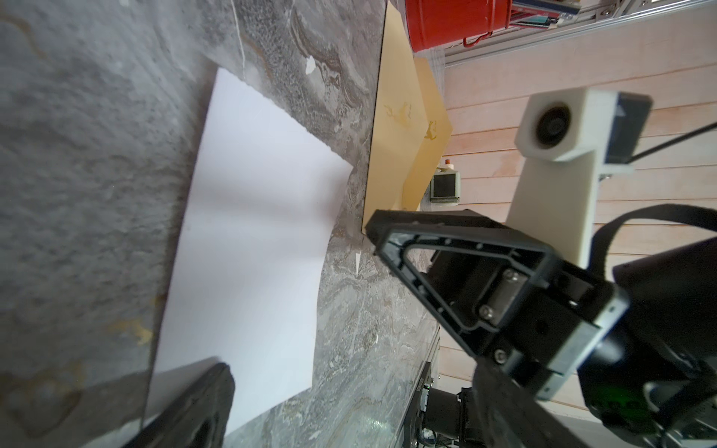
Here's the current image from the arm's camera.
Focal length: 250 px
To line the gripper up with the white paper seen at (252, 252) in its own frame, it must move 32 mm up.
To line the gripper up with the white paper, it needs to move 42 mm to the left.
The approach-axis offset between the TCP and the white paper is 29 mm.
